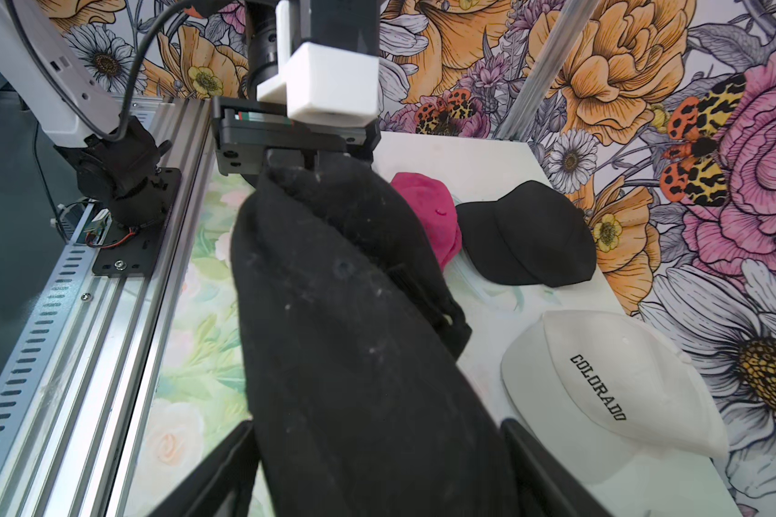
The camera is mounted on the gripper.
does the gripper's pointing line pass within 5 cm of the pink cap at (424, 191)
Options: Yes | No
No
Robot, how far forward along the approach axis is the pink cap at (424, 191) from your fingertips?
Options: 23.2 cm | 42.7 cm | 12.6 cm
42.7 cm
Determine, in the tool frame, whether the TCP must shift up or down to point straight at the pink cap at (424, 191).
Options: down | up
down
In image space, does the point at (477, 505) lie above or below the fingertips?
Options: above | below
below
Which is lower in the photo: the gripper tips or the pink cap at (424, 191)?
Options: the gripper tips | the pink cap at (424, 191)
the gripper tips
